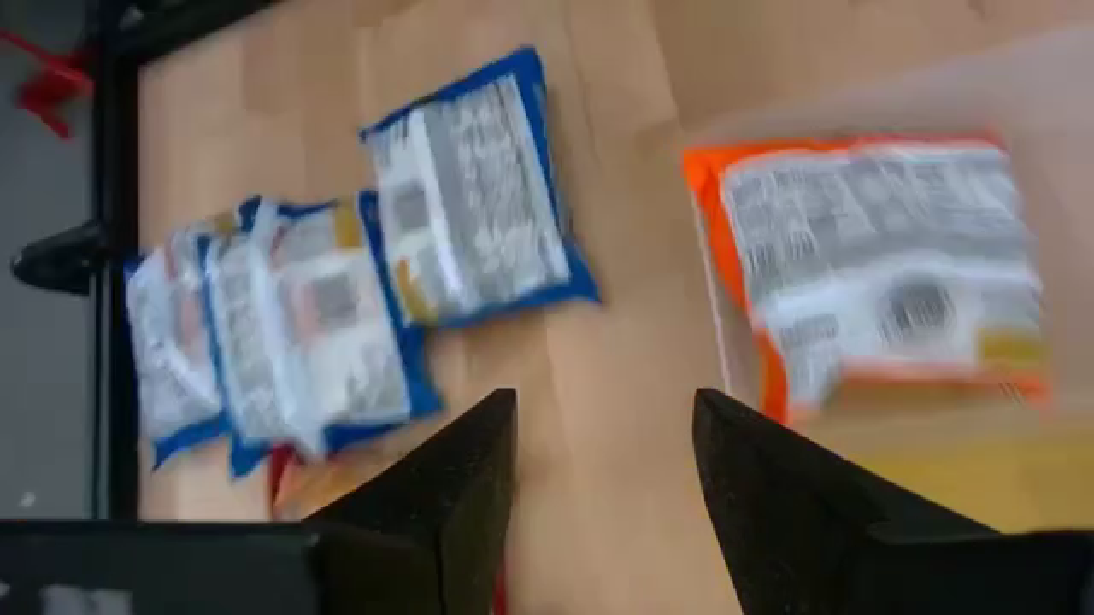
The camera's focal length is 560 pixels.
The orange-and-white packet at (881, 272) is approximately one hundred fourteen millimetres in width.
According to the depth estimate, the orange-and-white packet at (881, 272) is one hundred ninety millimetres from the camera.
